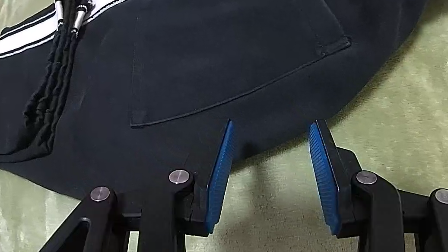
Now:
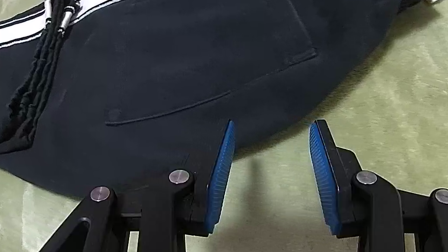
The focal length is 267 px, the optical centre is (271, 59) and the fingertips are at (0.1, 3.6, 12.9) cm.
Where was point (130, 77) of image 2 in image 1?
[152, 76]
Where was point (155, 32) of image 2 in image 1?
[175, 27]
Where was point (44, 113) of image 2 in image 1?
[62, 118]
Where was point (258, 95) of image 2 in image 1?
[292, 88]
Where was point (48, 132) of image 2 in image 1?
[68, 137]
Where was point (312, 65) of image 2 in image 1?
[347, 56]
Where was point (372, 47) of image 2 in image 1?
[405, 34]
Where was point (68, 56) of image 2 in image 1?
[84, 57]
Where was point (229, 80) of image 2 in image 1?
[259, 74]
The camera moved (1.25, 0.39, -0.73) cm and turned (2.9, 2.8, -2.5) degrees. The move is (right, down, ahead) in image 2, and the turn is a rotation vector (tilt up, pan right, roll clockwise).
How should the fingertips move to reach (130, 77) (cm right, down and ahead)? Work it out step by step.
Same point in image 1: (152, 76)
Lens distortion: too large to triangulate
Estimated depth ≈ 19.8 cm
Right of the camera ≈ -11.6 cm
Down from the camera ≈ 1.5 cm
Offset = (right, down, depth) - fingertips = (-11.6, 1.5, 19.8) - (0.1, 3.6, 12.9) = (-11.7, -2.1, 6.9) cm
Would the fingertips close on that exact spot? no
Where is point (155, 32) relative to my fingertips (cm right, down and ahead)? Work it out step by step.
Same point in image 1: (175, 27)
Lens distortion: small
With the camera's turn undone = (175, 27) rotated by (-2.9, -2.8, 2.5) degrees = (162, 36)
Shift in x = 162 - 155 = 7 px, too small to triangulate
Estimated depth ≈ 22.2 cm
Right of the camera ≈ -10.3 cm
Down from the camera ≈ -2.4 cm
Offset = (right, down, depth) - fingertips = (-10.3, -2.4, 22.2) - (0.1, 3.6, 12.9) = (-10.4, -6.0, 9.3) cm
Would the fingertips close on that exact spot? no
